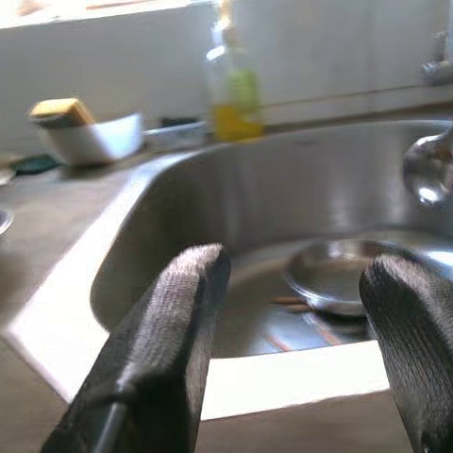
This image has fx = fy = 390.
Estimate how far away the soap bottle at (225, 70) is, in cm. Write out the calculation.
Physical span ≈ 6.1 cm
Edges: (206, 73), (250, 67)
Span in pixels = √((250 − 206)² + (73 − 67)²) = 44 px
Depth = focal length × physical span / span in pixels = 390 × 6.1 / 44 = 54.1 cm
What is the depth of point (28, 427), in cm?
14.1
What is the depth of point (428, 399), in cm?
6.8
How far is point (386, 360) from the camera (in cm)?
9.0
